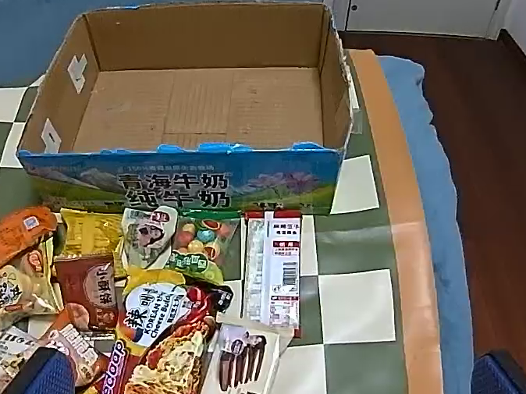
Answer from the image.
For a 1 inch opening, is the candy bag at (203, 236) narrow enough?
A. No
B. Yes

A. No

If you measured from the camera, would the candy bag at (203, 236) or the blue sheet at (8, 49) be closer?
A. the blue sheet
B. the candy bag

B. the candy bag

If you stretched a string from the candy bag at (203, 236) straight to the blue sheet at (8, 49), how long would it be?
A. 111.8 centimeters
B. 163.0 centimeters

A. 111.8 centimeters

